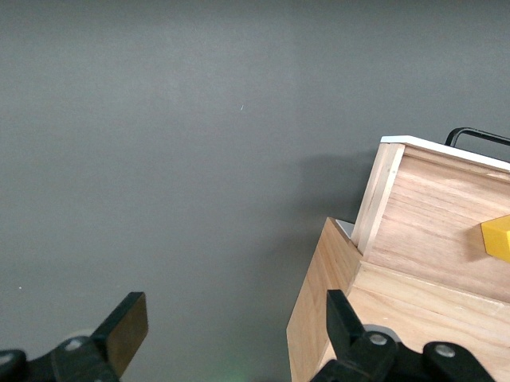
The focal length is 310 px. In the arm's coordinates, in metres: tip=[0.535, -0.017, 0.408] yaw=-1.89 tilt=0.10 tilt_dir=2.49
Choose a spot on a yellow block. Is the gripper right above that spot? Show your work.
Yellow block: pixel (495, 230)
Going straight down, the gripper lands at: (259, 185)
Gap right in the picture ≈ 0.326 m
Gap up in the picture ≈ -0.041 m
Picture right, in the arm's axes = (cos(yaw), sin(yaw)) = (cos(-1.89), sin(-1.89)) = (-0.314, -0.949)
Picture up, in the arm's axes = (-sin(yaw), cos(yaw)) = (0.949, -0.314)
Move = gap right · picture right + gap up · picture up = 0.326 · (-0.314, -0.949) + (-0.041) · (0.949, -0.314) = (-0.141, -0.296) m
Goal = tip + move = (0.535, -0.017) + (-0.141, -0.296) = (0.394, -0.313) m
Length of the move = √((-0.141)² + (-0.296)²) = 0.328 m
Lined up (within 0.02 m)? 0.328 ≥ 0.02, so no
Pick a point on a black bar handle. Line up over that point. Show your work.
Black bar handle: pixel (456, 133)
Going straight down, the gripper lands at: (259, 185)
Gap right in the picture ≈ 0.262 m
Gap up in the picture ≈ 0.091 m
Picture right, in the arm's axes = (cos(yaw), sin(yaw)) = (cos(-1.89), sin(-1.89)) = (-0.314, -0.949)
Picture up, in the arm's axes = (-sin(yaw), cos(yaw)) = (0.949, -0.314)
Move = gap right · picture right + gap up · picture up = 0.262 · (-0.314, -0.949) + 0.091 · (0.949, -0.314) = (0.004, -0.277) m
Goal = tip + move = (0.535, -0.017) + (0.004, -0.277) = (0.539, -0.294) m
Length of the move = √(0.004² + (-0.277)²) = 0.277 m
Lined up already (within 0.02 m)? 0.277 ≥ 0.02, so no
